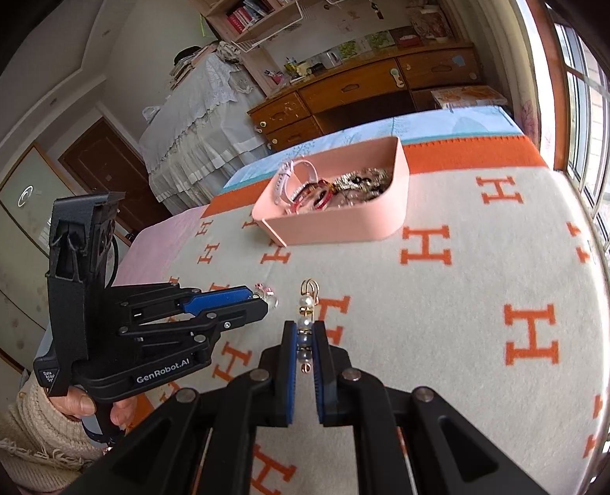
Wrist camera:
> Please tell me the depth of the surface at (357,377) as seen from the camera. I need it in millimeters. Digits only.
74
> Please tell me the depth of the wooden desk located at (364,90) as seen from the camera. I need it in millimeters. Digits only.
859
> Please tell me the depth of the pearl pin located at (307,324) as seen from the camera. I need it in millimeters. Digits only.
118
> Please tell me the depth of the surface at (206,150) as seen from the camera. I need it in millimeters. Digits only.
1373
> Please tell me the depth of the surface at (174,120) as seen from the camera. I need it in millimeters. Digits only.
1448
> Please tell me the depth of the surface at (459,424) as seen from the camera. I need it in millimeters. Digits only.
44
